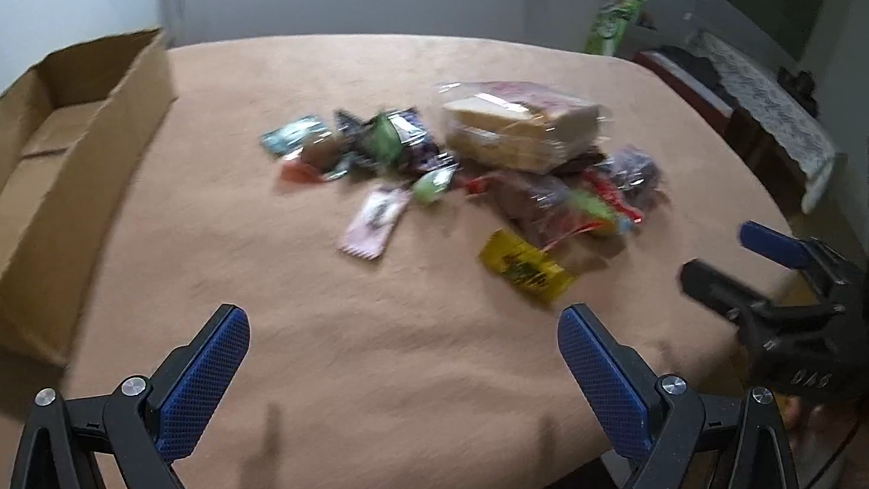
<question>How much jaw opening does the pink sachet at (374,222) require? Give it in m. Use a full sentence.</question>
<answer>The true width of the pink sachet at (374,222) is 0.022 metres.</answer>
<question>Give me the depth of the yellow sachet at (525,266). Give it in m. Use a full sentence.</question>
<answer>The z-distance from the camera to the yellow sachet at (525,266) is 0.174 metres.</answer>
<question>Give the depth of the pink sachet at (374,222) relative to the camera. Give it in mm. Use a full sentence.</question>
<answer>Measured from the camera, the pink sachet at (374,222) is 196 millimetres away.</answer>
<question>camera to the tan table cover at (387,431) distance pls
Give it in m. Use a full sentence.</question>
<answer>The tan table cover at (387,431) is at a depth of 0.125 metres.</answer>
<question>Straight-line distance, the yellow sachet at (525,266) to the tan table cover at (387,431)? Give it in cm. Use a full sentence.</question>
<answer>In the real scene, the yellow sachet at (525,266) and the tan table cover at (387,431) are separated by 10.1 centimetres, point to point.</answer>
